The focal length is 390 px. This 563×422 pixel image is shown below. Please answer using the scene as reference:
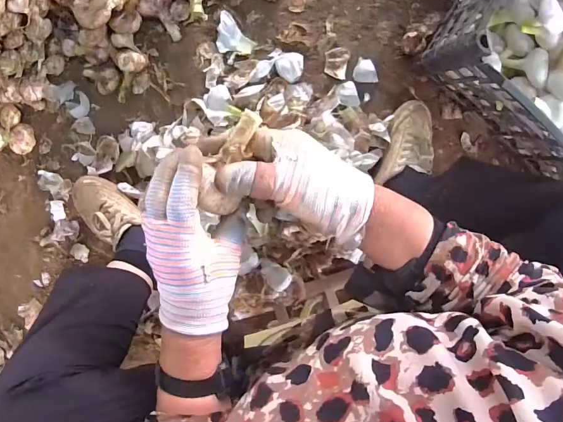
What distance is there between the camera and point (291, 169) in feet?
1.030

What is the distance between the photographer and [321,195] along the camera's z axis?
31.3 centimetres

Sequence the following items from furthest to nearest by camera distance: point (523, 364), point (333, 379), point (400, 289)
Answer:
point (400, 289), point (333, 379), point (523, 364)

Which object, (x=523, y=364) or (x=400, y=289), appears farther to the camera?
(x=400, y=289)

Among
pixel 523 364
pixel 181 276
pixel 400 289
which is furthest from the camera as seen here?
pixel 400 289

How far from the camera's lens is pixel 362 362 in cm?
27.6

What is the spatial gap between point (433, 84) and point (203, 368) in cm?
66.6

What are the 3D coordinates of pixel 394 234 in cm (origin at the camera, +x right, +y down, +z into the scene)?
(9.7, 2.2, 32.5)

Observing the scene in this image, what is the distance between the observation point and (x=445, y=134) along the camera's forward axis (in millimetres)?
750

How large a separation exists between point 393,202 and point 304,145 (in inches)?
3.55

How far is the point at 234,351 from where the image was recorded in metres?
0.411

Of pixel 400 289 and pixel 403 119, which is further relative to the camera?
pixel 403 119

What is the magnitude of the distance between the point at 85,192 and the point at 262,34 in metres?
0.432

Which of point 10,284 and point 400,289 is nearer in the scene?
point 400,289

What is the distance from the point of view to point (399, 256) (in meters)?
0.332

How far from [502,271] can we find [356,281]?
14.3 cm

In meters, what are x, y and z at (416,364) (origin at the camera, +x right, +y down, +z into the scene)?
(0.096, 0.112, 0.253)

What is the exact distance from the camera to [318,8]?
2.200 ft

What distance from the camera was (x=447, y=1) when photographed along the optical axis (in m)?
0.669

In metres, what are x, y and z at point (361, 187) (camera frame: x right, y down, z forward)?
(0.067, -0.018, 0.321)

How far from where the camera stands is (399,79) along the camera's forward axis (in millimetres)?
707

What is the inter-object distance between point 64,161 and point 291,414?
0.641 meters

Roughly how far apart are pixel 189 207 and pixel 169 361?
153 mm
